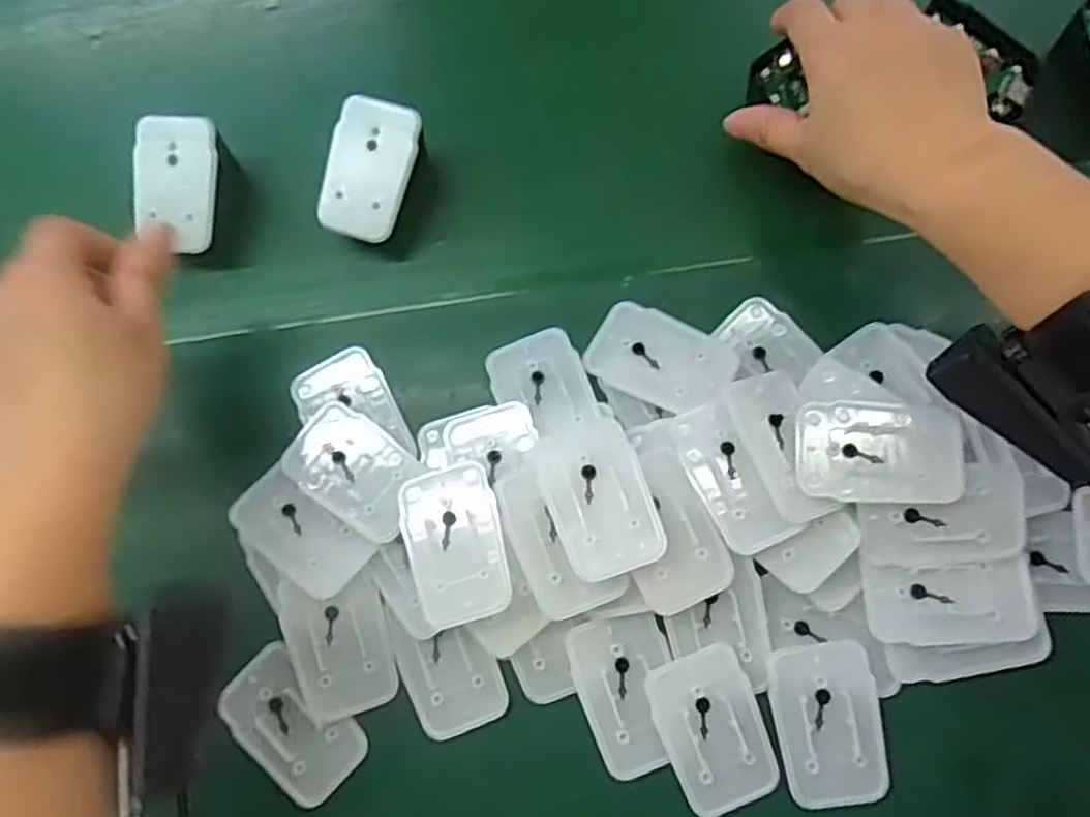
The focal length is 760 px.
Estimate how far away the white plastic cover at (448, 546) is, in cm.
34.6
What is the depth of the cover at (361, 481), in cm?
36.9
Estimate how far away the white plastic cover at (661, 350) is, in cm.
37.3
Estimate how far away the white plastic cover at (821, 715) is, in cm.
33.4
